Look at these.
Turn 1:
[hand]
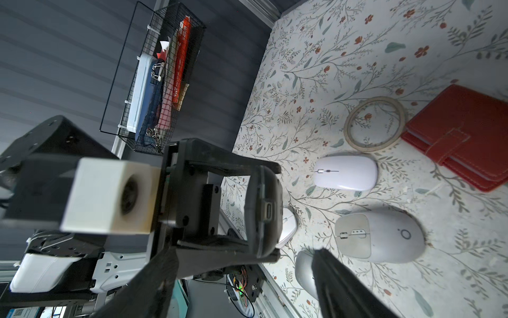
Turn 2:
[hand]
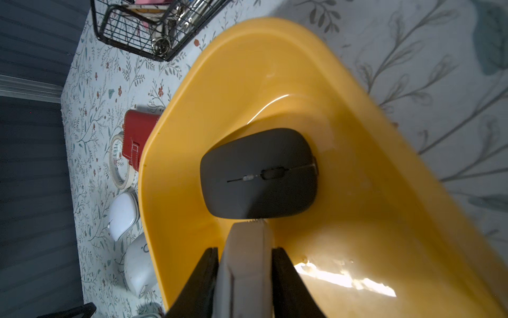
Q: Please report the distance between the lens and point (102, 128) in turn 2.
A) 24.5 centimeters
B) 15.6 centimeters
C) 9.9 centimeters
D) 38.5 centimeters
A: D
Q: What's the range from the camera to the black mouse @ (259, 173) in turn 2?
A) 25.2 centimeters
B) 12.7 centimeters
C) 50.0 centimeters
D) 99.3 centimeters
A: B
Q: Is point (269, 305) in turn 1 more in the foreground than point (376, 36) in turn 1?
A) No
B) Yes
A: A
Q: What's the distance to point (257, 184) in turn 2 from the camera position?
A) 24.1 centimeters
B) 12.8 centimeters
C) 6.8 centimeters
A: B
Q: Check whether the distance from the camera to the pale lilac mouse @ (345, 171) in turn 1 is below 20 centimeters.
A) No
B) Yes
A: A
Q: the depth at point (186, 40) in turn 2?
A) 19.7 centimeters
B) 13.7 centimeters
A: A
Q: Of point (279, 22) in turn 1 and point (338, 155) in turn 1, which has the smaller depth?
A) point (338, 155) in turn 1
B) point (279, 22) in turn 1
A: A
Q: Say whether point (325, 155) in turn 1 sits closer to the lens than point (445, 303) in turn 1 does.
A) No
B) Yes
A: A
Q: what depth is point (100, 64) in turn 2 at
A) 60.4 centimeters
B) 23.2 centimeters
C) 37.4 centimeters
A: C
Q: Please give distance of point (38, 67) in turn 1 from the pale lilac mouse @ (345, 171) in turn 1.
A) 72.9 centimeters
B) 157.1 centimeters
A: A
